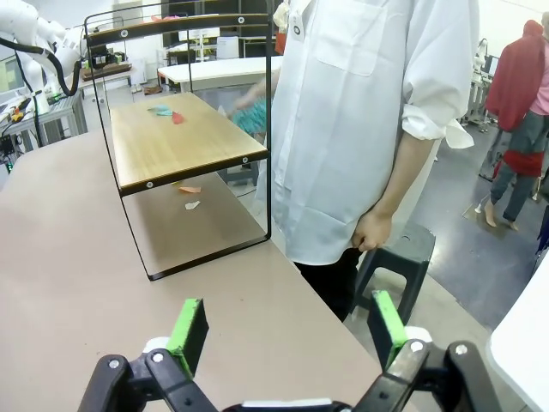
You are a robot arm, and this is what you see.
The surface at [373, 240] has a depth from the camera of 0.656 meters.
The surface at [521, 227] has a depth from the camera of 1.918 meters.
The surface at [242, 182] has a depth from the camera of 2.399 meters.
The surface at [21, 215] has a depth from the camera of 0.558 meters.
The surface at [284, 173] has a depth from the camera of 0.700 meters.
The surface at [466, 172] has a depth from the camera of 2.660 meters.
